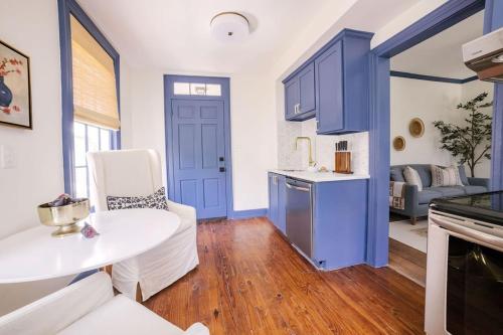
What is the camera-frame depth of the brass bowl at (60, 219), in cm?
98.4
